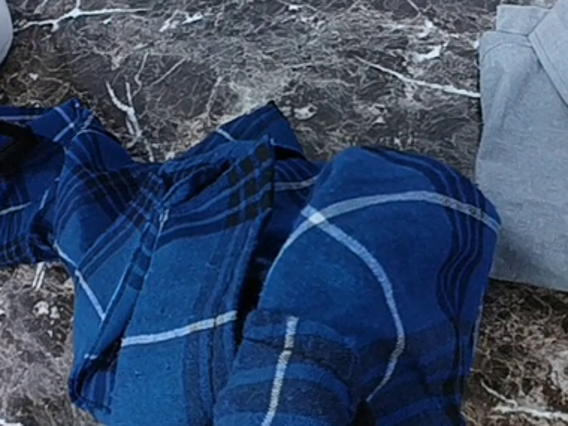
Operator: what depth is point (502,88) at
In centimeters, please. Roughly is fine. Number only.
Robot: 30
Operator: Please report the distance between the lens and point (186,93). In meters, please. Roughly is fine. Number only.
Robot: 0.41
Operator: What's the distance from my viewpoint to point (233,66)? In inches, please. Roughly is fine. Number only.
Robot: 16
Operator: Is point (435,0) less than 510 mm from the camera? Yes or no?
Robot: yes
